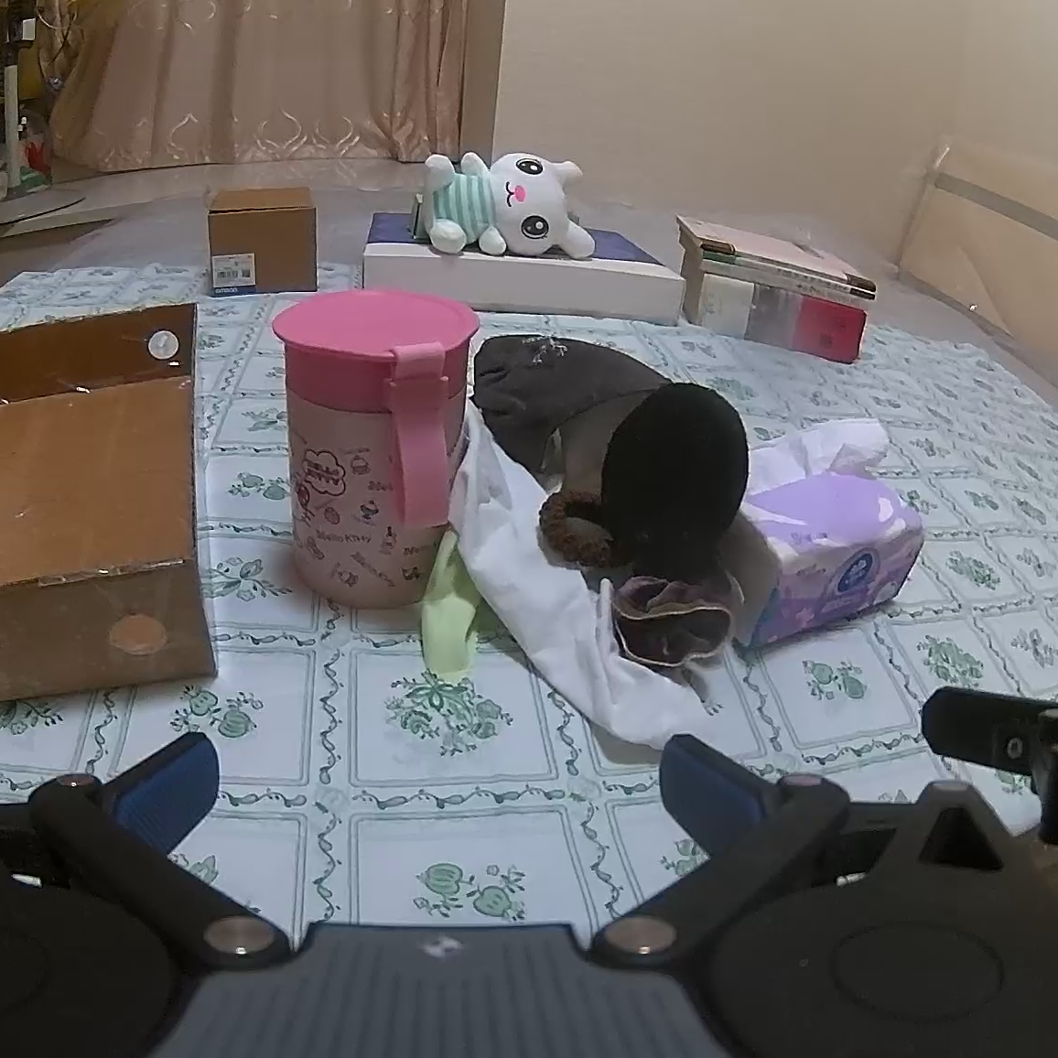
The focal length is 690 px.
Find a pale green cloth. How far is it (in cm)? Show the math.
Position in the image: (449, 618)
Opposite edges: (439, 678), (461, 555)
Size in pixels = √((461 - 439)² + (678 - 555)²) = 125 px
True size ≈ 5.8 cm
Depth = focal length · true size / size in pixels = 690 · 5.8 / 125 = 32.0 cm
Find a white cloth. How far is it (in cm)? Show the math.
Position in the image: (534, 590)
Opposite edges: (509, 631), (582, 576)
Size in pixels = √((582 - 509)² + (631 - 576)²) = 91 px
True size ≈ 4.4 cm
Depth = focal length · true size / size in pixels = 690 · 4.4 / 91 = 33.4 cm
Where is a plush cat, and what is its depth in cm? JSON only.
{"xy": [513, 206], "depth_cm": 64.2}
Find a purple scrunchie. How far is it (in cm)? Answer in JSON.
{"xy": [664, 625], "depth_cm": 29.5}
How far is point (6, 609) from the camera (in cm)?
23.2
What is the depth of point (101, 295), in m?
0.69
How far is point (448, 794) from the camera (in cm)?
25.5
